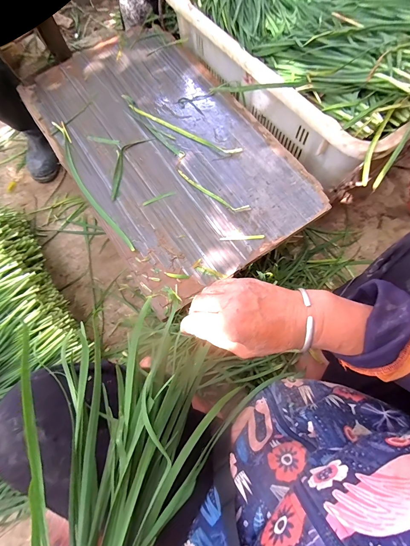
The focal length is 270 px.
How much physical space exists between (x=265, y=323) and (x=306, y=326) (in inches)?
1.63

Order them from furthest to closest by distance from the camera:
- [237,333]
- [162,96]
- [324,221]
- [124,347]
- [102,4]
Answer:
1. [102,4]
2. [324,221]
3. [124,347]
4. [162,96]
5. [237,333]

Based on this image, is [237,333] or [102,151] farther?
[102,151]

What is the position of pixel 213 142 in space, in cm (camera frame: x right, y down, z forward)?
(1.9, -28.9, 59.4)

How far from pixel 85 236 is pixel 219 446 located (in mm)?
724

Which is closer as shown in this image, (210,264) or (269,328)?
(269,328)

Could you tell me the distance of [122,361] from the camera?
714 millimetres

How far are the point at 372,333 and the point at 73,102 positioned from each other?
2.563ft

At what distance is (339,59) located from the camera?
0.504 meters

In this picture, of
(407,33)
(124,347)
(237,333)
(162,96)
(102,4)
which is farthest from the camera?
(102,4)

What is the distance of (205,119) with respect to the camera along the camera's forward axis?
0.612 m

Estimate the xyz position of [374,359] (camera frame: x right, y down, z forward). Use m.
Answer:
(0.162, 0.083, 0.257)

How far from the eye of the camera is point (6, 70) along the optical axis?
2.196ft

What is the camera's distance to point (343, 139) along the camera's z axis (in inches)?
19.06

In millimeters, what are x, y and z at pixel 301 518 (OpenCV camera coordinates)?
(68, 173, 190)

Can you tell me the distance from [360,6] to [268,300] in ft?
2.159

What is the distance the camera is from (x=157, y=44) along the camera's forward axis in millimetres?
701

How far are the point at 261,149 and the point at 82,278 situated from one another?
615 millimetres

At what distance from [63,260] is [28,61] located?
88.0cm

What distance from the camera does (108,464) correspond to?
29.3 centimetres

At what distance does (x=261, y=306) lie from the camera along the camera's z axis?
0.260m

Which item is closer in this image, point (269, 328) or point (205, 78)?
point (269, 328)

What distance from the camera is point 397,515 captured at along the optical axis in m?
0.161
